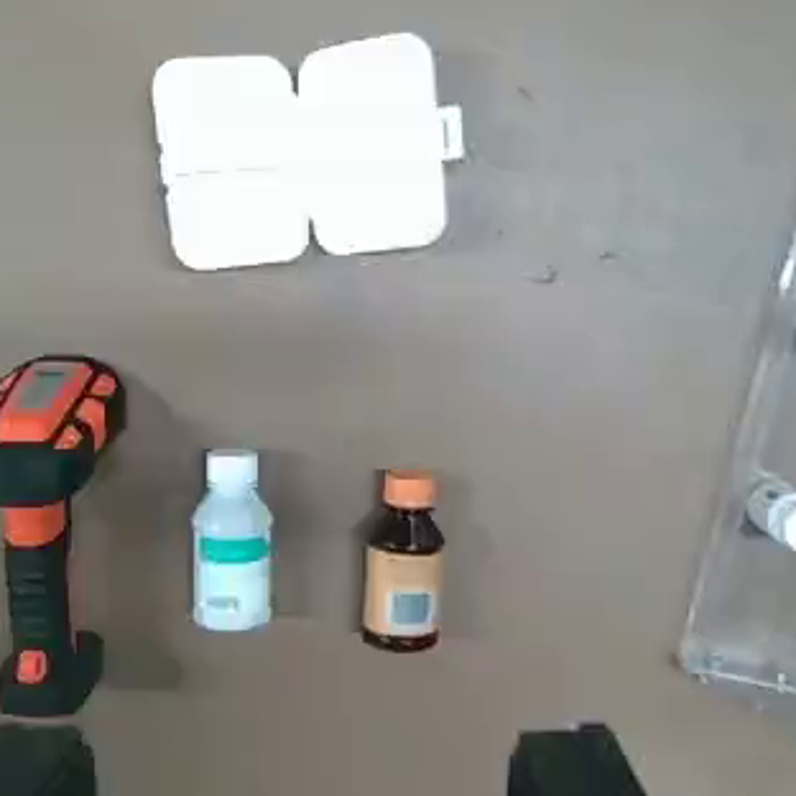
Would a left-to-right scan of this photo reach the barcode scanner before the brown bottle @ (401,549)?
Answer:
yes
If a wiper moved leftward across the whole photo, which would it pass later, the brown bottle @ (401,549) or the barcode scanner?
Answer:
the barcode scanner
